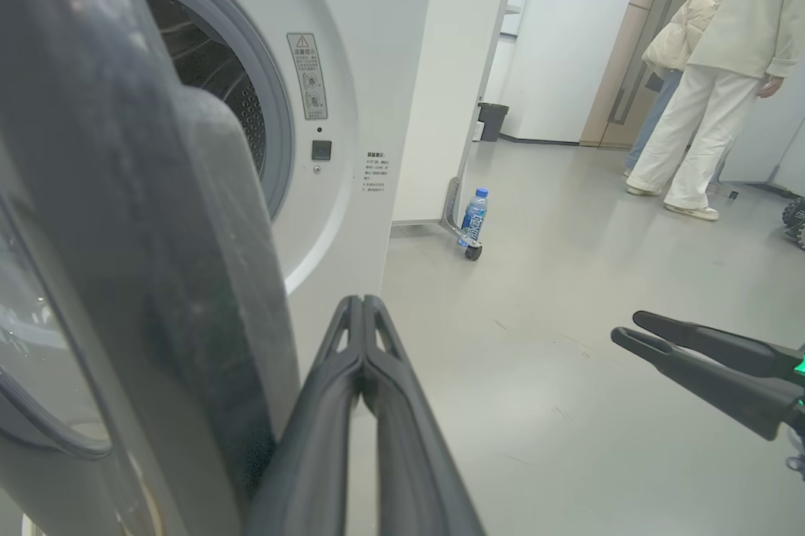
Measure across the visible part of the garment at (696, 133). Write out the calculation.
Actual size ≈ 35.5 cm
Edges: (661, 117), (726, 147)
Size in the image = sqrt((726 - 661)^2 + (147 - 117)^2) = 72 px
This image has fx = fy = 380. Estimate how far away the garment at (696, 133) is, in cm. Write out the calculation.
Depth = focal length * actual size / size in the image = 380 * 35.5 / 72 = 187.4 cm
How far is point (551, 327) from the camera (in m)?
0.952
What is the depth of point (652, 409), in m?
0.741
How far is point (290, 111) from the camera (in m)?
0.365
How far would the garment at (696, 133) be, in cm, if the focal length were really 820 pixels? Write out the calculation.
Depth = focal length * actual size / size in the image = 820 * 35.5 / 72 = 404.3 cm
